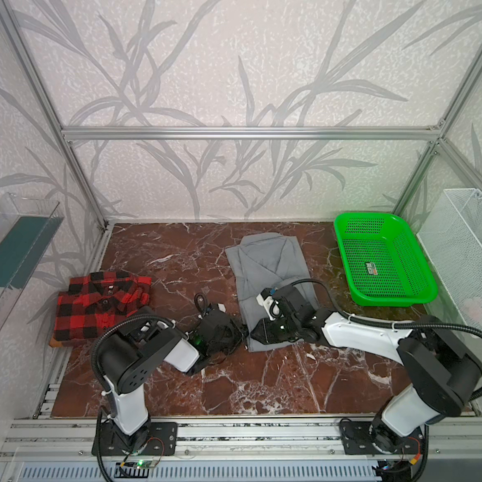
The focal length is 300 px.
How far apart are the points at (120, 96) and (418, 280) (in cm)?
110.2
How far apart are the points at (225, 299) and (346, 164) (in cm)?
64.4
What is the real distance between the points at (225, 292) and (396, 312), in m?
0.562
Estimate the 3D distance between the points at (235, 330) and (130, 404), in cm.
33.9
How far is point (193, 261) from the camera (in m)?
1.131
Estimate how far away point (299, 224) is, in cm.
126.3
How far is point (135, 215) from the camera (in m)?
1.274
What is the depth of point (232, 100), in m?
0.915
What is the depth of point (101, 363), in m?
0.502
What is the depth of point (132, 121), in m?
0.962
